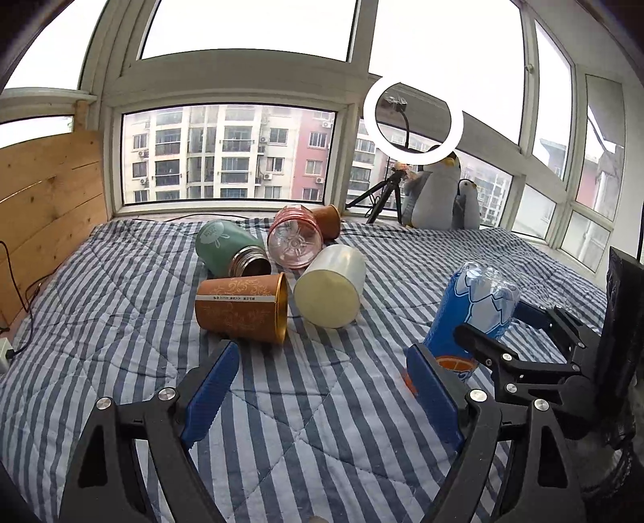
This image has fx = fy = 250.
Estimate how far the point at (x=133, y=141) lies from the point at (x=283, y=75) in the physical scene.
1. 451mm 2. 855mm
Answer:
1
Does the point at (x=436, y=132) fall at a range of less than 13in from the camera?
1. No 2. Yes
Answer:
1
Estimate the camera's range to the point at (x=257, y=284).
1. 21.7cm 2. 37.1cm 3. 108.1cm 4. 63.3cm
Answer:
1
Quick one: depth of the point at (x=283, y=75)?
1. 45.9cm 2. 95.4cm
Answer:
1
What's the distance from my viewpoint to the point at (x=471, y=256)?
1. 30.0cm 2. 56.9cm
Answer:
2
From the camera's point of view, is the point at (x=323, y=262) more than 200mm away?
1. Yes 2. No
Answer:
1
